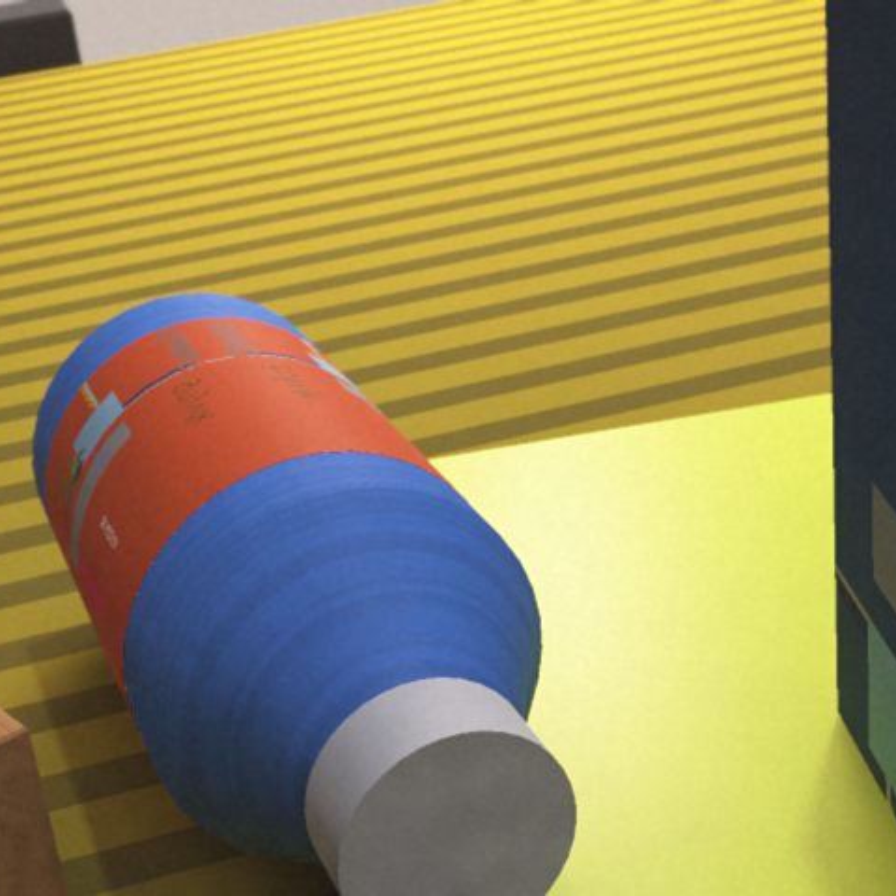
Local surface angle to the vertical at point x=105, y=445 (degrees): 45°
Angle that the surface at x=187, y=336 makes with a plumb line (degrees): 88°
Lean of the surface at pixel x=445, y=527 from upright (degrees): 46°
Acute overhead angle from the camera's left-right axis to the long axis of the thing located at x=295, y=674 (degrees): 69°
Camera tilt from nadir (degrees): 66°
